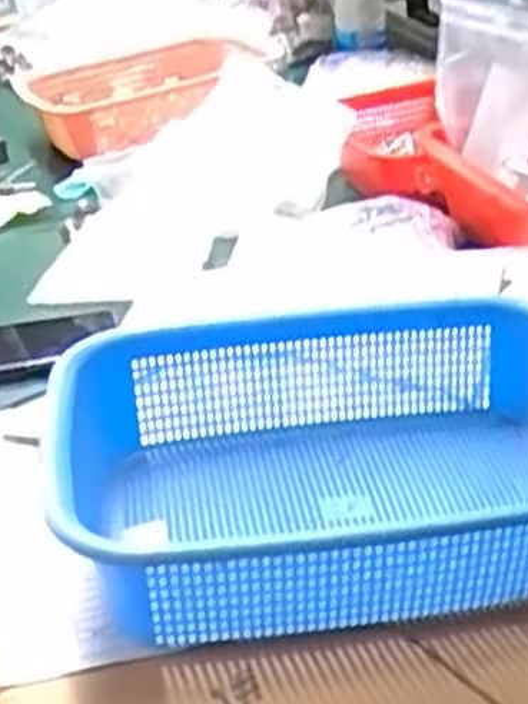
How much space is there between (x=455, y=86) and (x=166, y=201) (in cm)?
31.0

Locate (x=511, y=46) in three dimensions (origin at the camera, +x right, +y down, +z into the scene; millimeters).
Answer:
(206, -252, 902)

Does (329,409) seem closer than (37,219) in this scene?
Yes

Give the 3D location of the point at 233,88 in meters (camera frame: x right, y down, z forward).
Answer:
(-0.028, -0.257, 1.083)

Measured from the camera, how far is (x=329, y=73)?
1.316 metres

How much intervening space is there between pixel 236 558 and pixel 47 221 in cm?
76.5

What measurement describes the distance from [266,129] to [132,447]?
0.554m

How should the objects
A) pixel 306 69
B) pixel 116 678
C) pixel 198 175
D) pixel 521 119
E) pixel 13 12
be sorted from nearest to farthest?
pixel 116 678 < pixel 521 119 < pixel 198 175 < pixel 306 69 < pixel 13 12

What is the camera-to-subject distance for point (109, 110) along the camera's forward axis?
1158 mm

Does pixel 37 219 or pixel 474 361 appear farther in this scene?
pixel 37 219

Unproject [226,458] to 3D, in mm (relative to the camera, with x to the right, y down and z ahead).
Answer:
(-21, 62, 615)

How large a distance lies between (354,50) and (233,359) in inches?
32.41

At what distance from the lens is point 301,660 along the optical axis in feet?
1.545

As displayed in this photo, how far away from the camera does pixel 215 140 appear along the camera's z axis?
1.076 m

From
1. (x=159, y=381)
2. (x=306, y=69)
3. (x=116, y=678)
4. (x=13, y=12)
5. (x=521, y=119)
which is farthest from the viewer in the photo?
(x=13, y=12)

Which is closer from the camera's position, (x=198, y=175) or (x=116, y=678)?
(x=116, y=678)

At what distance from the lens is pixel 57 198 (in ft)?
3.709

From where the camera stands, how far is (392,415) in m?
0.627

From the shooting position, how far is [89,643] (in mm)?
492

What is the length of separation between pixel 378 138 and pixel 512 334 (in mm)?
505

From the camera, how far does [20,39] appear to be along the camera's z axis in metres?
1.538

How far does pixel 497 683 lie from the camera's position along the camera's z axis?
45.0cm

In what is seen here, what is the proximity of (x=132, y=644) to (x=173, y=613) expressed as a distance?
3.9cm
